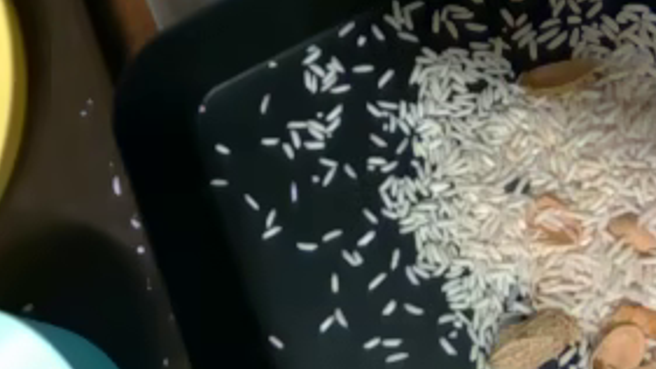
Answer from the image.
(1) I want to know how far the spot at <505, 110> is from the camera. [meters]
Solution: 0.238
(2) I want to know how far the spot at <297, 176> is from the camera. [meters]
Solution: 0.256
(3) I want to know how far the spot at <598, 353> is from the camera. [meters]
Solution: 0.225
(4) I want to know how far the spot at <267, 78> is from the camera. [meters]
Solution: 0.262
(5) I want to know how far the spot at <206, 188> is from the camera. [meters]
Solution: 0.264
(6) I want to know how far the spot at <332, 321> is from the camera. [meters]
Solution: 0.249
